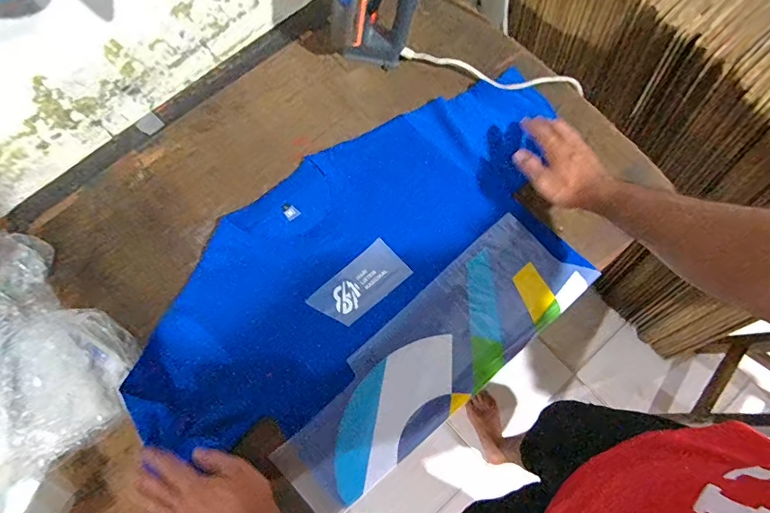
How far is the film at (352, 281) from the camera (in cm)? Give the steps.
Edges: (325, 314), (397, 254)
Actual size ≈ 13.3 cm
Size in the image = √((397 − 325)² + (314 − 254)²) = 94 px
Focal length ≈ 420 px
Distance = focal length × actual size ÷ size in the image = 420 × 13.3 ÷ 94 = 59.4 cm
